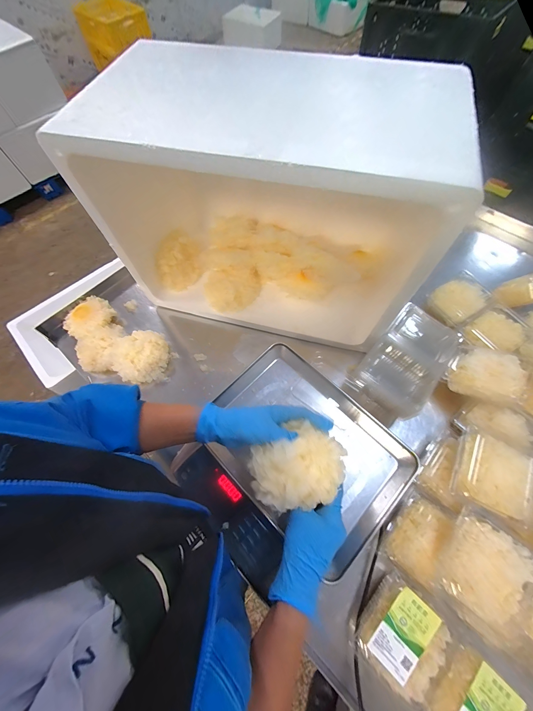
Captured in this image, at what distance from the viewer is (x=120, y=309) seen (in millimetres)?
749

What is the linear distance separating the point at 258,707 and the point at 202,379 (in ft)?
1.617

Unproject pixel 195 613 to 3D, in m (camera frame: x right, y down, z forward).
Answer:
(-0.065, 0.236, 0.247)

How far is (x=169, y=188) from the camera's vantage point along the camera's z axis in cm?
59.4

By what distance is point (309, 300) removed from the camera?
0.670 meters

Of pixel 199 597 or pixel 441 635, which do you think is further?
pixel 441 635

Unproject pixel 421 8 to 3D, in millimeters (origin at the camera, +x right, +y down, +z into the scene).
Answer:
(797, -1777, 1382)

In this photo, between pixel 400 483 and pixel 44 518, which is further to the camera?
pixel 400 483

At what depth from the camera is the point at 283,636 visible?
0.301 meters

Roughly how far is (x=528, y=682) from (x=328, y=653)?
0.275m

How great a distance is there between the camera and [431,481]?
0.483 metres

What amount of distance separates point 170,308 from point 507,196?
5.281 ft

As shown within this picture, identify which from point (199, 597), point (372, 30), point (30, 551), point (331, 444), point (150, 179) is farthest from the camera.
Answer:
point (372, 30)

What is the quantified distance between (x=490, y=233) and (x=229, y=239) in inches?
29.84

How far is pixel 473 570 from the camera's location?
1.247 ft

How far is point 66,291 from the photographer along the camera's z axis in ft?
3.581

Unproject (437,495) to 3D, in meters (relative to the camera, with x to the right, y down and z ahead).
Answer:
(0.306, 0.250, 0.482)

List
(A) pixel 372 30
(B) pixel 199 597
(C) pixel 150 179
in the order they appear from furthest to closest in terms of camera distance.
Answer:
(A) pixel 372 30, (C) pixel 150 179, (B) pixel 199 597

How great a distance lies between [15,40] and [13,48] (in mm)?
55

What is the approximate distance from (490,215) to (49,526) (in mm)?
1127

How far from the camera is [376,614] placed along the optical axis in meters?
0.409

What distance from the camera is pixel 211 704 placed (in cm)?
20.8

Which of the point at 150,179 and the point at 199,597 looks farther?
the point at 150,179
